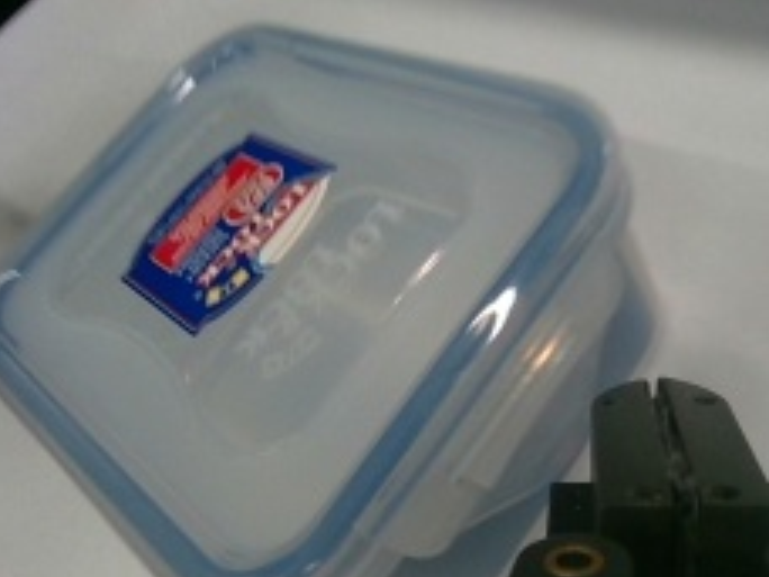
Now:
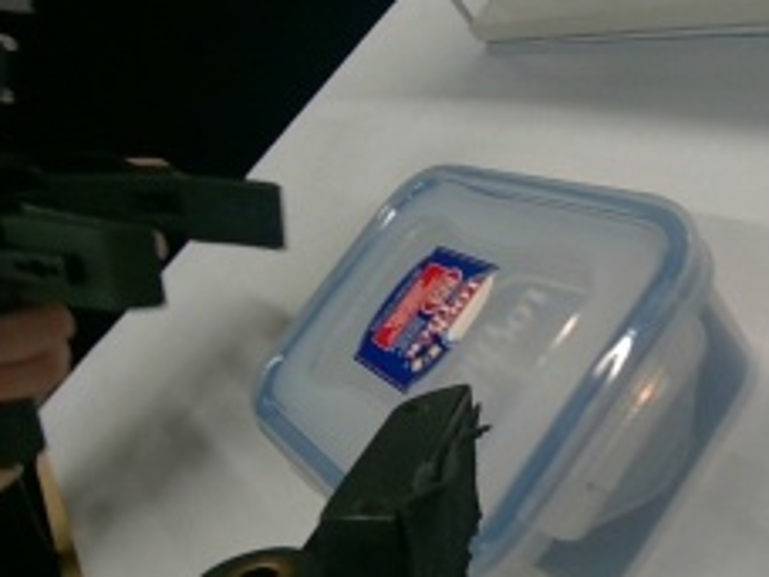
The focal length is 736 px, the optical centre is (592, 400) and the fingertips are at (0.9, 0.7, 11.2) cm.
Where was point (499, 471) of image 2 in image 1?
[330, 459]
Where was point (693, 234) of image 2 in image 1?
[612, 145]
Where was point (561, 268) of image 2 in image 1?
[426, 177]
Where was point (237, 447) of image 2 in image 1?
out of view
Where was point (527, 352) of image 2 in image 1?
[374, 290]
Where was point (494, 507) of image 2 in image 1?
[321, 514]
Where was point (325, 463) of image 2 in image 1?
[66, 424]
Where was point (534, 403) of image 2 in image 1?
[383, 362]
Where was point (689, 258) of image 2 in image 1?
[606, 176]
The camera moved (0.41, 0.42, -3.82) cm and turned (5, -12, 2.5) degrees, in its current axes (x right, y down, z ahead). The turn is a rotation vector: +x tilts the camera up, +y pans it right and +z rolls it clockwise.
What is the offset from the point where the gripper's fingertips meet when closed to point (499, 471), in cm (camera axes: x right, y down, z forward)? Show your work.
In image 1: (330, 459)
Lens distortion: small
Corrected for the turn = (330, 459) rotated by (-5, 12, -2.5) degrees = (496, 528)
Shift in y = 528 - 471 = 57 px
Pixels from centre = 528 - 400 = 128 px
Depth = (focal length * move down - pixels from centre * move ahead) / shift = (736 * 0.42 - 128 * (-3.82)) / 57 = (309.12 - (-488.96)) / 57 = 798.08 / 57 = 14.0 cm
Right of the camera = (x - centre x) * depth / focal length = (499 - 592) * 14.0 / 736 = -1.8 cm
Down from the camera = (y - centre y) * depth / focal length = (471 - 400) * 14.0 / 736 = 1.4 cm
From the fingertips = (right, down, depth) - fingertips = (-1.8, 1.4, 14.0) - (0.9, 0.7, 11.2) = (-2.7, 0.7, 2.8) cm
Would closing now pinch that exact spot? no
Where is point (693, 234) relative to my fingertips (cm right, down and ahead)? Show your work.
In image 1: (612, 145)
Lens distortion: small
Corrected for the turn = (612, 145) rotated by (-5, 12, -2.5) degrees = (757, 206)
Shift in x = 757 - 693 = 64 px
Pixels from centre = 757 - 592 = 165 px
Depth = (focal length * move right - pixels from centre * move ahead) / shift = (736 * 0.41 - 165 * (-3.82)) / 64 = (301.76 - (-630.3)) / 64 = 932.06 / 64 = 14.6 cm
Right of the camera = (x - centre x) * depth / focal length = (693 - 592) * 14.6 / 736 = 2.0 cm
Down from the camera = (y - centre y) * depth / focal length = (234 - 400) * 14.6 / 736 = -3.3 cm
From the fingertips = (right, down, depth) - fingertips = (2.0, -3.3, 14.6) - (0.9, 0.7, 11.2) = (1.1, -4.0, 3.4) cm
Would closing now pinch that exact spot? no
